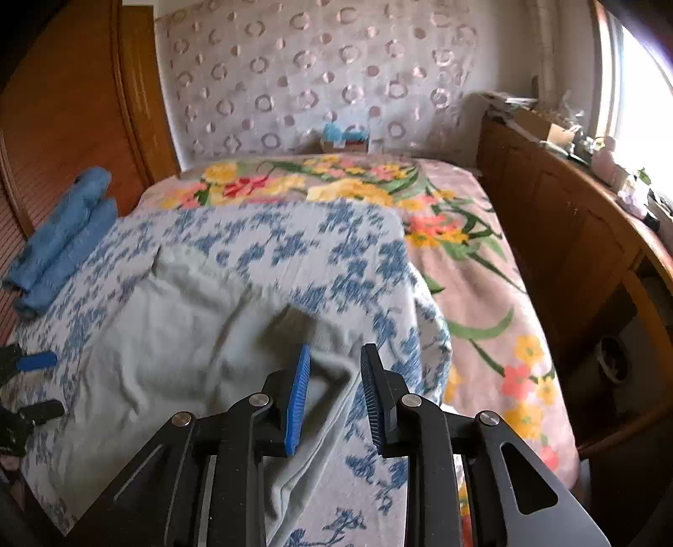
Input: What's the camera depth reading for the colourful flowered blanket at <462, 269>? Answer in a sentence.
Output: Measured from the camera, the colourful flowered blanket at <462, 269> is 65 cm away.
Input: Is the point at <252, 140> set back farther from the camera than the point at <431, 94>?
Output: yes
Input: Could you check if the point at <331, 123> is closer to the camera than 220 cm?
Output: yes
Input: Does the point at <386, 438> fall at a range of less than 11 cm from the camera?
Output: yes
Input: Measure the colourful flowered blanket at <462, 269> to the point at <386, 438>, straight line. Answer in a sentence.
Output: Measured in 3D, the distance from the colourful flowered blanket at <462, 269> to the point at <386, 438> is 68 cm.
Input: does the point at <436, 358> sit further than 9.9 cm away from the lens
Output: yes
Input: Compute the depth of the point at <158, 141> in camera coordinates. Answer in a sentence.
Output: The point at <158, 141> has a depth from the camera of 155 cm.
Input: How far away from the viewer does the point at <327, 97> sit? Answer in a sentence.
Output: Seen from the camera, the point at <327, 97> lies at a depth of 152 cm.
